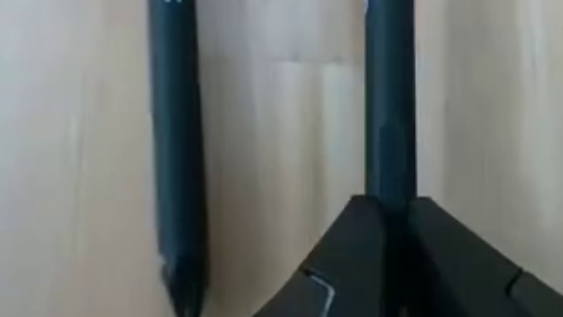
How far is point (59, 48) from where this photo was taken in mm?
129

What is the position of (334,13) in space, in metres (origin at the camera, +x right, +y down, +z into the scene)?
(0.012, -0.033, 0.131)

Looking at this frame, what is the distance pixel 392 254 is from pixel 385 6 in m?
0.044

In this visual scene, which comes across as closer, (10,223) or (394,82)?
(394,82)

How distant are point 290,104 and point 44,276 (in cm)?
6.0

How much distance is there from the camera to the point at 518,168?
0.128 meters

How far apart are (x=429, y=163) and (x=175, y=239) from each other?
5.5cm

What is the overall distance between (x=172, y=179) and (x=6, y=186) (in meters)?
0.034

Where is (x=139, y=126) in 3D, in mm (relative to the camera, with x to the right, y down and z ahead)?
(-29, -7, 127)

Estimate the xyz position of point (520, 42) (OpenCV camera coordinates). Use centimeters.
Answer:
(5.6, -2.7, 13.1)

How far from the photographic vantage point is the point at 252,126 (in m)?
0.128

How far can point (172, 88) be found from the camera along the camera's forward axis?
0.399ft

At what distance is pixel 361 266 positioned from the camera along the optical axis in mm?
77

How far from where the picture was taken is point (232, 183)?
0.126 metres

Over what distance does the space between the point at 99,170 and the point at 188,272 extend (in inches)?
1.14

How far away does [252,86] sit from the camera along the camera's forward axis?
0.423 ft

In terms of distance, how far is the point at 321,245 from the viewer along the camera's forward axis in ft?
0.279

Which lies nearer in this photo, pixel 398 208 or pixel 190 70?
pixel 398 208

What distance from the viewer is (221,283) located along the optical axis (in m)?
0.124

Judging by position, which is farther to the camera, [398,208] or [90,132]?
[90,132]

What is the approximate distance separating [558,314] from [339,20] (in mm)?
86
